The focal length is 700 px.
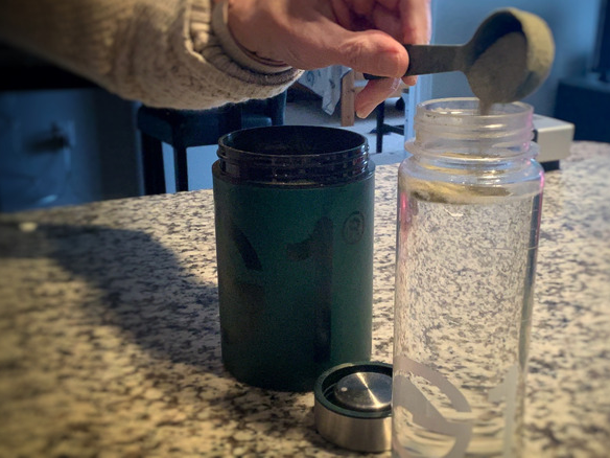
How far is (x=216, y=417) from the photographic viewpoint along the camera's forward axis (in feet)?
1.92

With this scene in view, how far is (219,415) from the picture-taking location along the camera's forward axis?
0.59 metres

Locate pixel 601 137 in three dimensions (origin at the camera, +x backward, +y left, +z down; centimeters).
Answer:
(-54, -23, -7)

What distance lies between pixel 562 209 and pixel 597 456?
0.54 meters

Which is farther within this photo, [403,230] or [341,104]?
[341,104]

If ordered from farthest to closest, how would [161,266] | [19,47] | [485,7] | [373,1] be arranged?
[161,266], [373,1], [485,7], [19,47]

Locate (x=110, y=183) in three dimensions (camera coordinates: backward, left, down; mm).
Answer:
(-565, 154, -36)

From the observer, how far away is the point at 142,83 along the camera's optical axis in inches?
21.3

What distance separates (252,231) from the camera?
1.88ft

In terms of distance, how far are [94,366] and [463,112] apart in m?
0.33

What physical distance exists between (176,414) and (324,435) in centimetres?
13

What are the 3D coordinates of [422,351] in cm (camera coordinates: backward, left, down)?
(-55, -9, 10)

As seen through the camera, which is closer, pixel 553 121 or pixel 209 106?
pixel 209 106

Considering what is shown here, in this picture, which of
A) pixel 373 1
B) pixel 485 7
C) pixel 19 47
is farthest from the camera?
pixel 373 1

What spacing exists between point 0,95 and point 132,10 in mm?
142

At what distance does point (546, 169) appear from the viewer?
3.59 ft

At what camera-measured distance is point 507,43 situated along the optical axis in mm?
419

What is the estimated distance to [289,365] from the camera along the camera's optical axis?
1.99ft

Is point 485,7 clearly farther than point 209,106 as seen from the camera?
No

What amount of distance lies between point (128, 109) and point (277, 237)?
15 cm

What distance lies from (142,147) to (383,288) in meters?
0.32

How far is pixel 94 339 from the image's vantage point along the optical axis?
1.69 feet

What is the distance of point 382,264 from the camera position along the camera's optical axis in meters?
0.86
